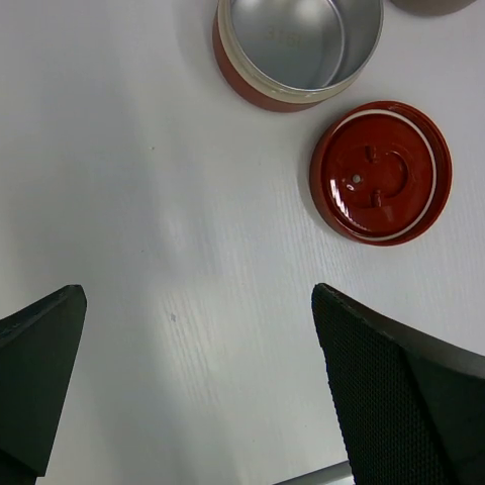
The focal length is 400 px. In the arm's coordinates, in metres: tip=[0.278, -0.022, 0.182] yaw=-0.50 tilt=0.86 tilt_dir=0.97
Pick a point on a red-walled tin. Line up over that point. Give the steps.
Red-walled tin: pixel (298, 51)
Where the gripper would land: (171, 264)
Gap right in the image ~ 0.102 m
Gap up in the image ~ 0.171 m
Image right, in the arm's axes = (cos(yaw), sin(yaw)) = (cos(-0.50), sin(-0.50)) = (0.878, -0.479)
Image up, in the arm's axes = (-sin(yaw), cos(yaw)) = (0.479, 0.878)
Move = gap right * image right + gap up * image up = 0.102 * (0.878, -0.479) + 0.171 * (0.479, 0.878) = (0.171, 0.101) m
New position = tip + move = (0.278, -0.022) + (0.171, 0.101) = (0.449, 0.079) m
Distance to move = sqrt(0.171**2 + 0.101**2) = 0.199 m
Lined up already (within 0.02 m)? 0.199 >= 0.02, so no
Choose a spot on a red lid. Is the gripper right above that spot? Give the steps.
Red lid: pixel (382, 173)
Where the gripper would land: (171, 264)
Gap right in the image ~ 0.177 m
Gap up in the image ~ 0.075 m
Image right, in the arm's axes = (cos(yaw), sin(yaw)) = (cos(-0.50), sin(-0.50)) = (0.878, -0.479)
Image up, in the arm's axes = (-sin(yaw), cos(yaw)) = (0.479, 0.878)
Move = gap right * image right + gap up * image up = 0.177 * (0.878, -0.479) + 0.075 * (0.479, 0.878) = (0.191, -0.019) m
New position = tip + move = (0.278, -0.022) + (0.191, -0.019) = (0.469, -0.041) m
Distance to move = sqrt(0.191**2 + (-0.019)**2) = 0.192 m
Lined up (within 0.02 m)? 0.192 >= 0.02, so no
